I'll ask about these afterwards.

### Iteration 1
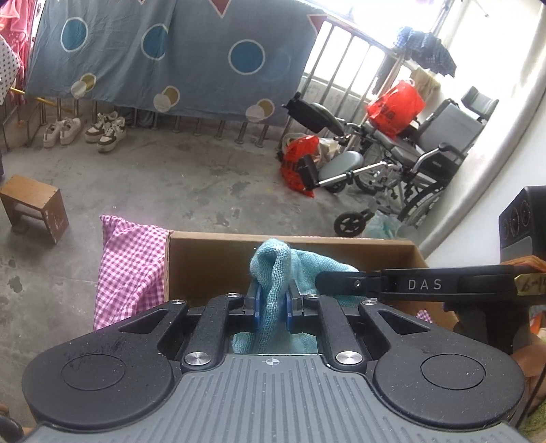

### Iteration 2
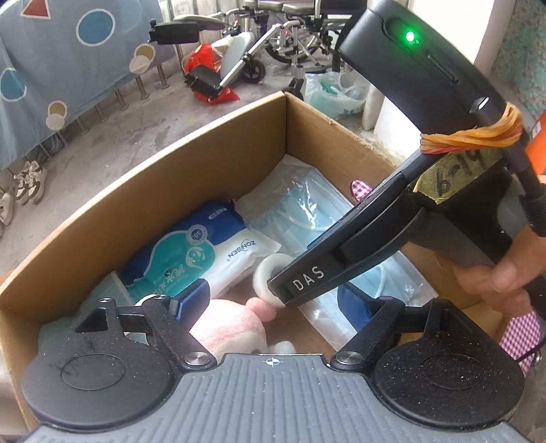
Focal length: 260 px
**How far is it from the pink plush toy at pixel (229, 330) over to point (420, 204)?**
13 centimetres

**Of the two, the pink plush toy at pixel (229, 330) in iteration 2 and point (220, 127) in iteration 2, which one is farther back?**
point (220, 127) in iteration 2

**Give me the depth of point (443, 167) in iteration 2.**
7 centimetres

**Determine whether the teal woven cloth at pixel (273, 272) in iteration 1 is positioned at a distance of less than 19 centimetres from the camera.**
yes

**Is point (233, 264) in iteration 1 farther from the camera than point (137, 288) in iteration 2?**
yes

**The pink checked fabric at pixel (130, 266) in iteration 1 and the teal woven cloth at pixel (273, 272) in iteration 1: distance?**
24 centimetres

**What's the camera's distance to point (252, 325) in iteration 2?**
16 centimetres

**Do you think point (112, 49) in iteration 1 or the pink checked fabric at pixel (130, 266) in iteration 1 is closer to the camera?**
the pink checked fabric at pixel (130, 266) in iteration 1

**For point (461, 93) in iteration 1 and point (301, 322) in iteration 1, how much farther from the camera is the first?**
109 centimetres

